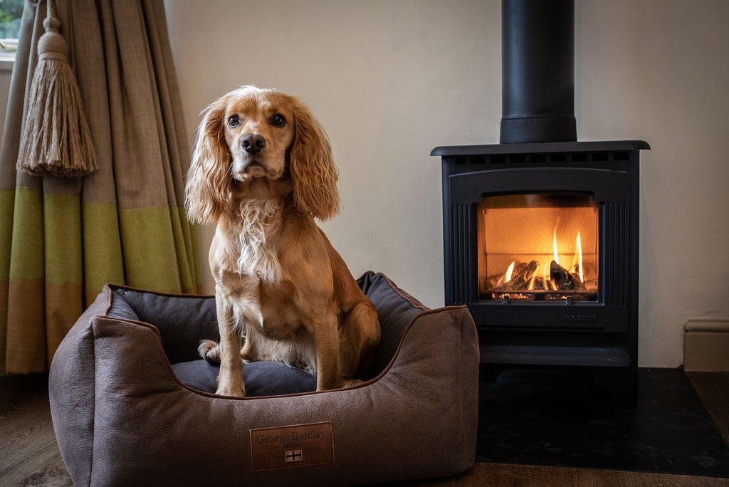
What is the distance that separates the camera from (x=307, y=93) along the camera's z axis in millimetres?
2777

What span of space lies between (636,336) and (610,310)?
0.39 ft

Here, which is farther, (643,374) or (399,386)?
(643,374)

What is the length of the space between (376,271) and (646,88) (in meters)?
1.23

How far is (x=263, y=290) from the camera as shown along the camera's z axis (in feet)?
5.96

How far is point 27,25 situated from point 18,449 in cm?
149

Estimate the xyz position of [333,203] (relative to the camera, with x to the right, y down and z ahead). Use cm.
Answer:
(-8, -11, 190)

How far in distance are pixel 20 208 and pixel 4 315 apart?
1.29ft

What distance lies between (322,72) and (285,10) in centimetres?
29

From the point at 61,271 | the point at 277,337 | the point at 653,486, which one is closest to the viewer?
the point at 653,486

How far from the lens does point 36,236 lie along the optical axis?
2.46 metres

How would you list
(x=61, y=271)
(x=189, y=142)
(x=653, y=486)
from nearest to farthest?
1. (x=653, y=486)
2. (x=61, y=271)
3. (x=189, y=142)

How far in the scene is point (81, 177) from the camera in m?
2.49

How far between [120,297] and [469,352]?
3.62 ft

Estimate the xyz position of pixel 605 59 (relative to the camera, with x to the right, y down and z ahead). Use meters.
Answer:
(0.89, -0.68, 2.54)

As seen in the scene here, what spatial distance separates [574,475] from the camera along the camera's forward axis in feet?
5.65

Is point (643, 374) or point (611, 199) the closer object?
point (611, 199)

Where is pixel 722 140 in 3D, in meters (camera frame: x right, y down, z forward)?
(1.30, -0.37, 2.51)

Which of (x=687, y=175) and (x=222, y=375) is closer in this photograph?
(x=222, y=375)

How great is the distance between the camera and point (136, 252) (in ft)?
8.39

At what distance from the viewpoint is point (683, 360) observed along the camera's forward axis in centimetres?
262

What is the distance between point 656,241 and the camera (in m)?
2.59

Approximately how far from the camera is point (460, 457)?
1.71m
